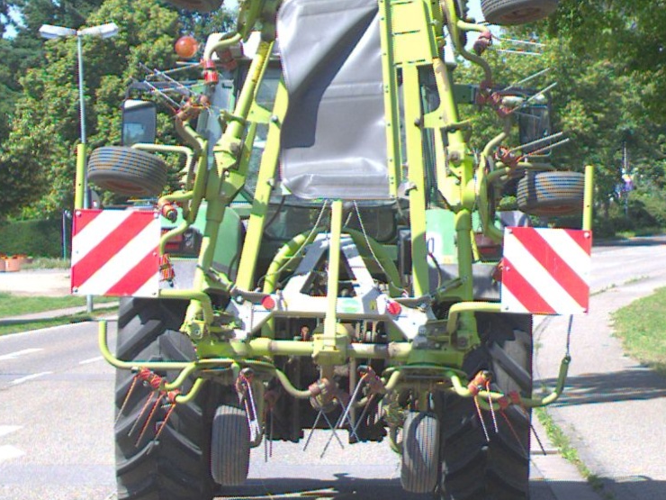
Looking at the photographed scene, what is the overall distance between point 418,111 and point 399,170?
0.32 metres

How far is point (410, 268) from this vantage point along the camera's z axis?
1613 centimetres

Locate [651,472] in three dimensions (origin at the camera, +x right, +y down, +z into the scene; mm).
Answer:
(2117, 1468, 20434)

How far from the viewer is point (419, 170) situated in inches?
569

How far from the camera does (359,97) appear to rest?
14.5 meters

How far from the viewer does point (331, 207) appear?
1709 cm

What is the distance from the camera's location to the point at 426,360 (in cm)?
1513

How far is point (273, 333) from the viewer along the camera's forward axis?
15114 mm

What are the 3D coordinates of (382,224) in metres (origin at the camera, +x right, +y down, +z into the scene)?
(0.25, -0.12, 15.09)

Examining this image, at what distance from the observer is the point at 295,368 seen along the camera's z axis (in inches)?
590

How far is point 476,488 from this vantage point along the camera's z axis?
16.6 m

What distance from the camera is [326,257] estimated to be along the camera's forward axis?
1611cm

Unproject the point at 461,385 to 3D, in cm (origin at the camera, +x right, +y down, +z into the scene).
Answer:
(63, 65, 1504)

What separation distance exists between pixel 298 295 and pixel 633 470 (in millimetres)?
6170
